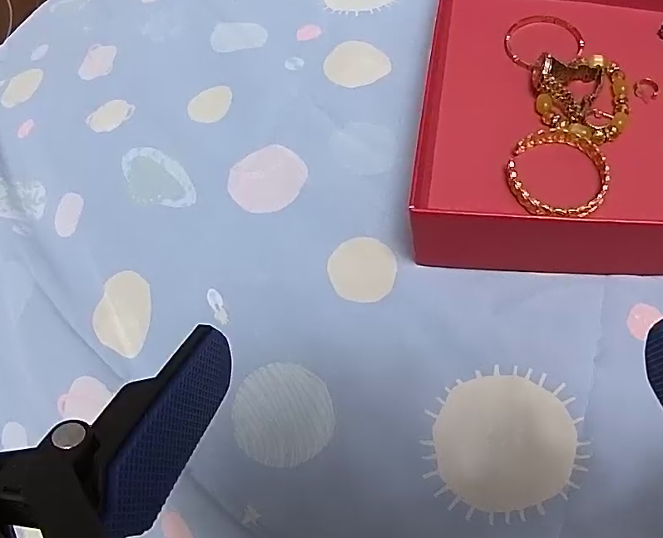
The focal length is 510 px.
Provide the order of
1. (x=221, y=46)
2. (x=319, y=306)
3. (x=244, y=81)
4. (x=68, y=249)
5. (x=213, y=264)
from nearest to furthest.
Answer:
(x=319, y=306) < (x=213, y=264) < (x=68, y=249) < (x=244, y=81) < (x=221, y=46)

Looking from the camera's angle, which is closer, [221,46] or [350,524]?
[350,524]

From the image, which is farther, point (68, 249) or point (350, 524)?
point (68, 249)

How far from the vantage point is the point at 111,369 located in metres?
0.240

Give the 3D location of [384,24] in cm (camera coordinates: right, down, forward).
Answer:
(3.4, -17.5, 33.8)

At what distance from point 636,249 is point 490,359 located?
81 millimetres

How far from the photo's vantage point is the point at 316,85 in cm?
31.8

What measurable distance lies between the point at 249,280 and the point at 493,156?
0.147 meters

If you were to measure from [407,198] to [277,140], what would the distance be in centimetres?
9.1

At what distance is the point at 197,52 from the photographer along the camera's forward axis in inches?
14.15

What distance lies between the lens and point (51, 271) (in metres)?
0.276

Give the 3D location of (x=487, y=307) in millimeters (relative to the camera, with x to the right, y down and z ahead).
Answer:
(71, 19, 227)

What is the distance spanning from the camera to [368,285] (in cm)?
24.4

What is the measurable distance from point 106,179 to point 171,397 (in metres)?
0.268

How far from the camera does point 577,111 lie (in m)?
0.262

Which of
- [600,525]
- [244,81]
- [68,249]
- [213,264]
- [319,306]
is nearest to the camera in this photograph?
[600,525]

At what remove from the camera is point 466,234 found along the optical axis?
20.9 centimetres

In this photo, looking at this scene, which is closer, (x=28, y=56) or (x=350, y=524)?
(x=350, y=524)

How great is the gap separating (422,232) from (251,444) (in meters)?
0.121

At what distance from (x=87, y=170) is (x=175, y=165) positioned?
7.1 centimetres

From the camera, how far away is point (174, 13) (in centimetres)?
39.7

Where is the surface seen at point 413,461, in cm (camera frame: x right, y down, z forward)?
(3.1, 8.2, 20.2)

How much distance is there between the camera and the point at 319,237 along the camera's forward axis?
262mm
